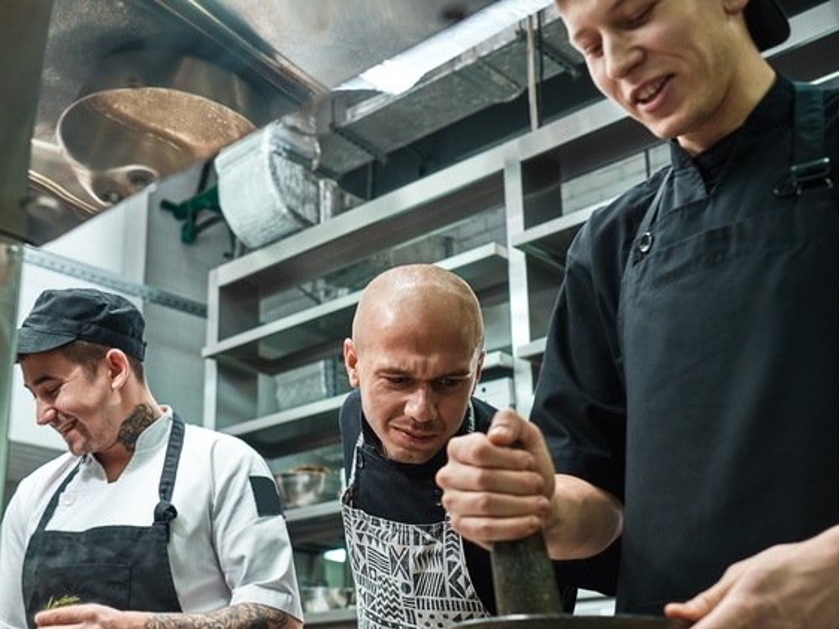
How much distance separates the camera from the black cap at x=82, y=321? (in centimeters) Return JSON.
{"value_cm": 323.0}
